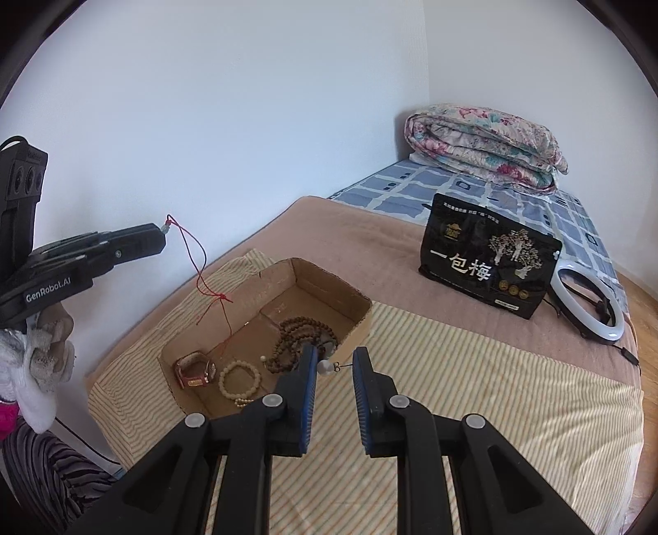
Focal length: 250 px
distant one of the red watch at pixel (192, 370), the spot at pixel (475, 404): the red watch at pixel (192, 370)
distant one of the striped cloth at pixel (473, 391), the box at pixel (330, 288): the box
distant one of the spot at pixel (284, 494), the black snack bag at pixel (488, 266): the black snack bag at pixel (488, 266)
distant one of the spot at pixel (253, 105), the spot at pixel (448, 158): the spot at pixel (448, 158)
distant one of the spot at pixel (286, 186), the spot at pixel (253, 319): the spot at pixel (286, 186)
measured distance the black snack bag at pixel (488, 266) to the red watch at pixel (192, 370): 48 centimetres
